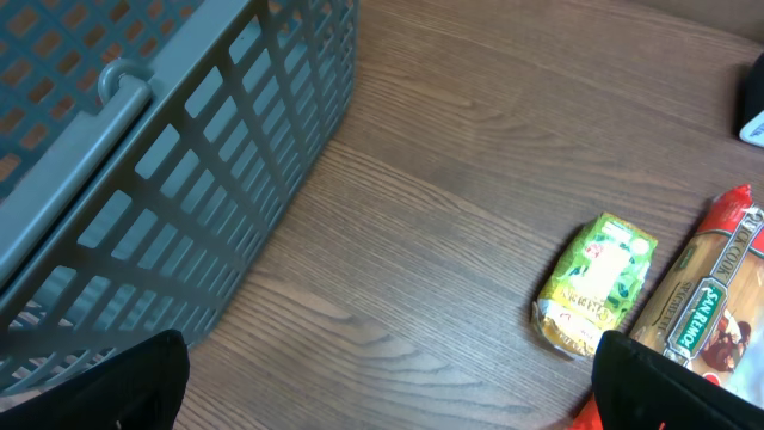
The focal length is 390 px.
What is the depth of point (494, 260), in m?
0.396
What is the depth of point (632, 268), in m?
0.354
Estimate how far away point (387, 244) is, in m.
0.402
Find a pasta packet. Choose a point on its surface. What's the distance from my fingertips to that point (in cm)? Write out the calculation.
Where the fingertips would meet: at (379, 353), depth ≈ 9.5 cm
Pasta packet: at (585, 302), depth ≈ 34.5 cm
Forward = object depth - fingertip depth = 34.5 - 9.5 = 25.0 cm
Right of the fingertips ≈ 18.2 cm
Down from the fingertips ≈ 4.4 cm
Straight-line distance = √(forward² + right² + down²) = √(25.0² + 18.2² + 4.4²) = 31.2 cm
